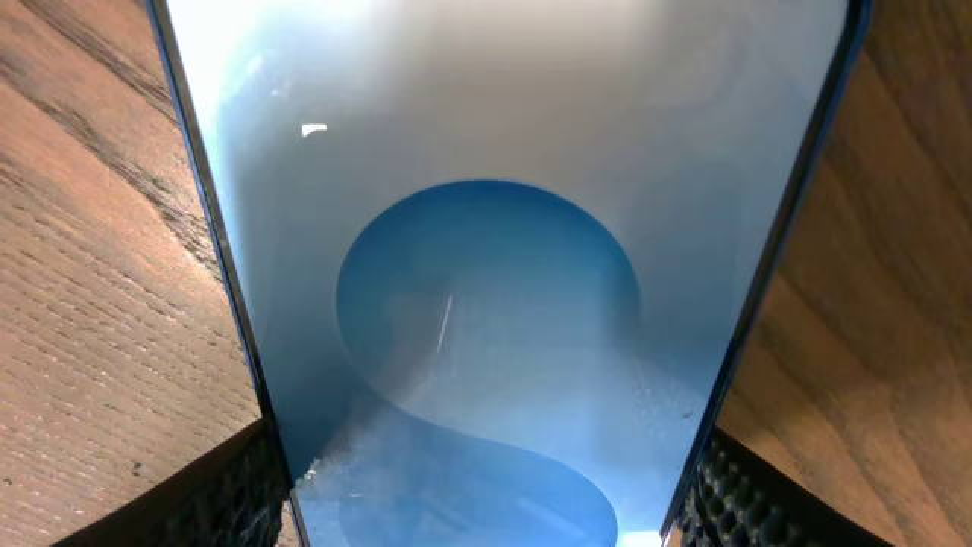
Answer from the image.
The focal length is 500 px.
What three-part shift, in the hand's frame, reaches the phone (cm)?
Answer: Travel 0 cm to the right, 6 cm up and 1 cm back.
